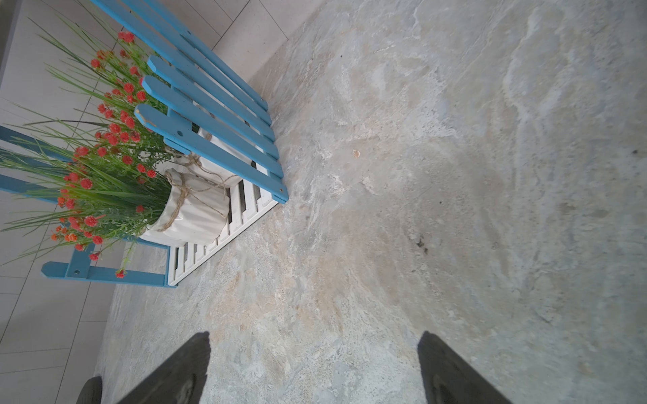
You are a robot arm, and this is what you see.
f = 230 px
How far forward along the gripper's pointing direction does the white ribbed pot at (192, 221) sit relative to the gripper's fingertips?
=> Something like 208 mm.
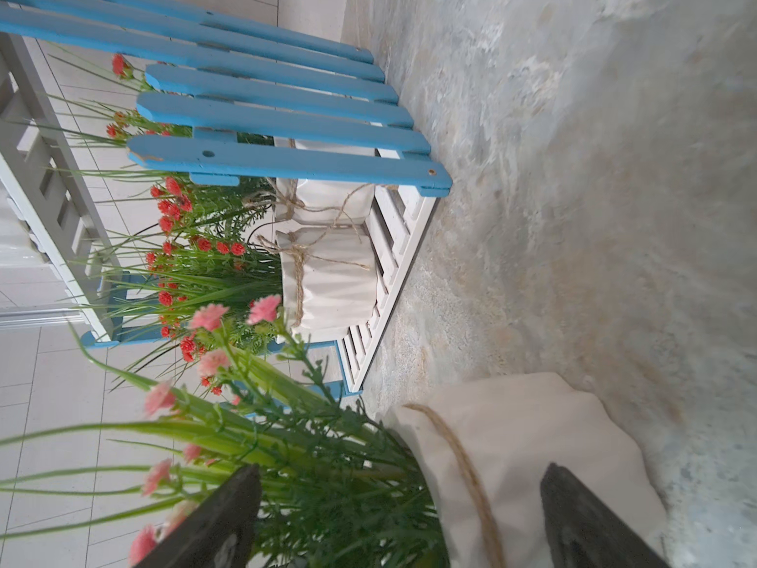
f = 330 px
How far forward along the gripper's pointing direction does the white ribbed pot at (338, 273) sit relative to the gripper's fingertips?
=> Something like 196 mm.
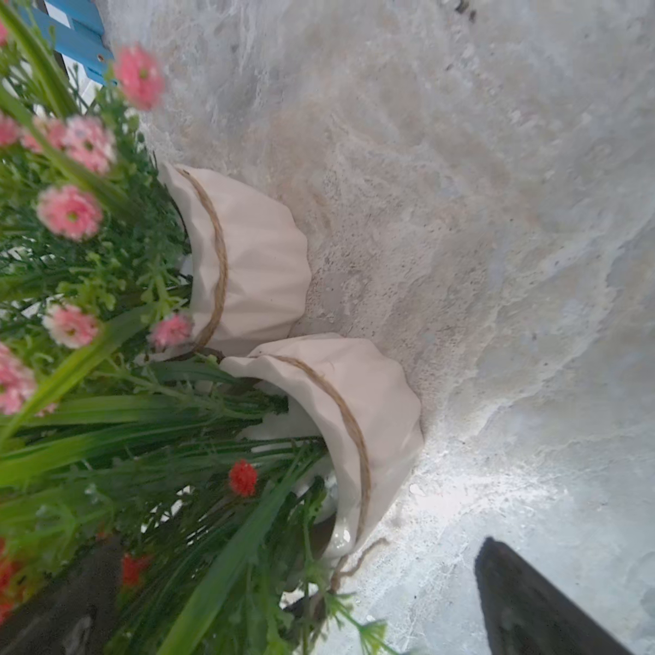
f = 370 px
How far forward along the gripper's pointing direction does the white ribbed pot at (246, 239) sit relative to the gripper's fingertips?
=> Something like 100 mm.
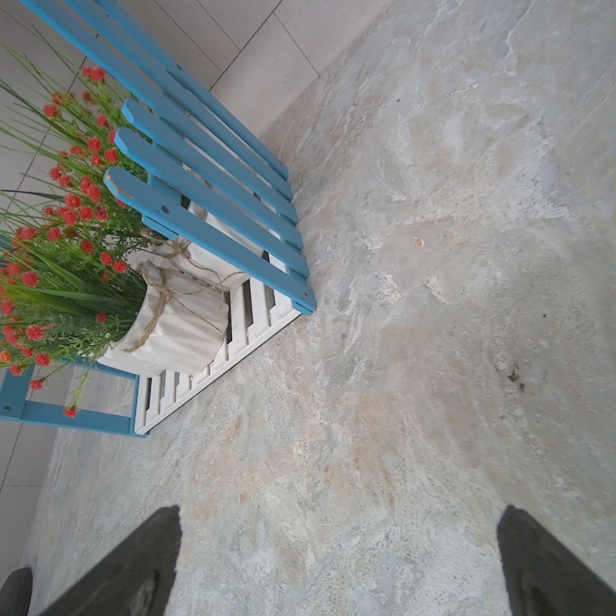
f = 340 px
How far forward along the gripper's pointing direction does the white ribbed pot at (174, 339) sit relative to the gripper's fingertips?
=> Something like 220 mm.
